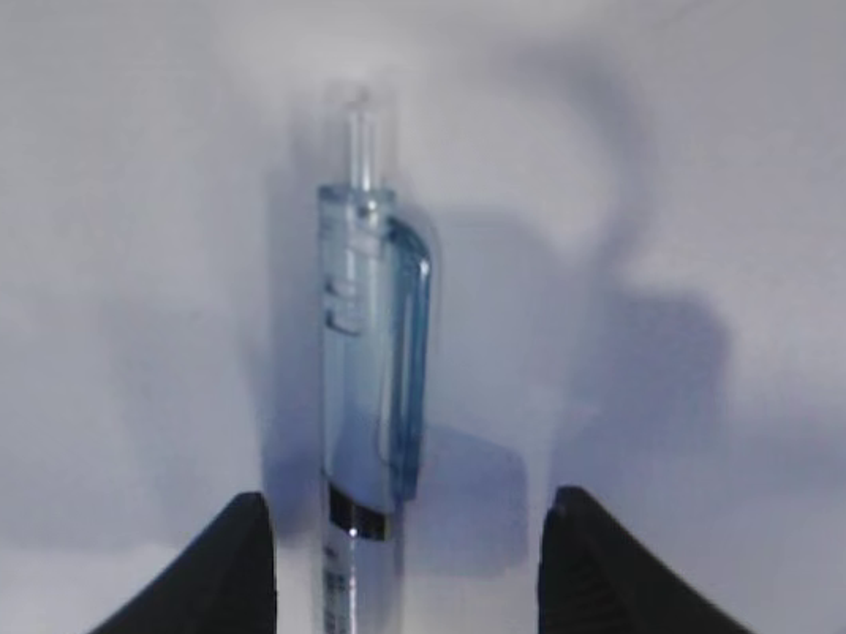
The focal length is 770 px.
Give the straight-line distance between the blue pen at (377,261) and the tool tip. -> around 40 mm
